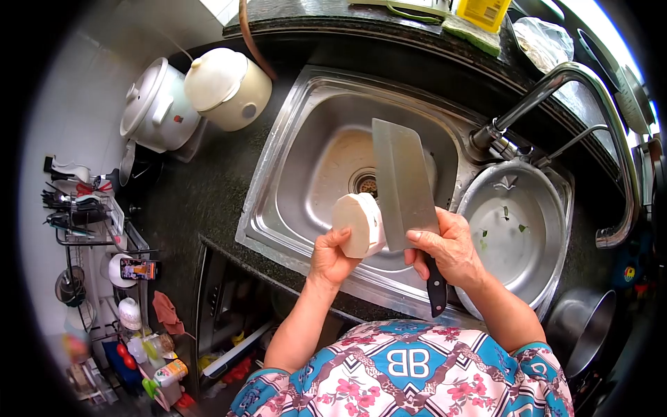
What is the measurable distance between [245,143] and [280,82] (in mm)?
173

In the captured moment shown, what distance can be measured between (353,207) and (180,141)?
1.915 ft

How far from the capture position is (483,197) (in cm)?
40.6

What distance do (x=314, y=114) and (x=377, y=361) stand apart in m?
0.478

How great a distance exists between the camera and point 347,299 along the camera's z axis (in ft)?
1.294

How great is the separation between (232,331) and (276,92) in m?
1.070

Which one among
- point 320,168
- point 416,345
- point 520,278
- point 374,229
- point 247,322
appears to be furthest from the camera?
point 247,322

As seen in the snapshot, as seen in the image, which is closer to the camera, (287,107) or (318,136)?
(287,107)

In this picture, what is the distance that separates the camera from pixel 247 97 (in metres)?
0.381

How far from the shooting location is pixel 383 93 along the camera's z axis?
0.409 metres

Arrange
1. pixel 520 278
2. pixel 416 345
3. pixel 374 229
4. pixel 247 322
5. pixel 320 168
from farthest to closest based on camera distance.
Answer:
pixel 247 322, pixel 320 168, pixel 520 278, pixel 374 229, pixel 416 345

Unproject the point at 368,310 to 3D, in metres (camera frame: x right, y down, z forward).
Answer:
(0.048, 0.197, 0.386)

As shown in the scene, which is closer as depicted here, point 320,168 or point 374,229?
point 374,229

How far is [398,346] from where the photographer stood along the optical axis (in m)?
0.206

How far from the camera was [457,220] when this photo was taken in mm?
219

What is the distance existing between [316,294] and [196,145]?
0.516 m

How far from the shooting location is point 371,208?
27.2cm

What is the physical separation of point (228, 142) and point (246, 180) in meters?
0.121

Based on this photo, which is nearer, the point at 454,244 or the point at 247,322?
the point at 454,244

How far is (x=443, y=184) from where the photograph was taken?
521 millimetres

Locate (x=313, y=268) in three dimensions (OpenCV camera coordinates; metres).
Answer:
(-0.047, 0.090, 0.317)

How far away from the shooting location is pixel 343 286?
39.4 cm

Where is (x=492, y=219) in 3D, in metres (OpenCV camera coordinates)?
(0.345, 0.021, 0.410)
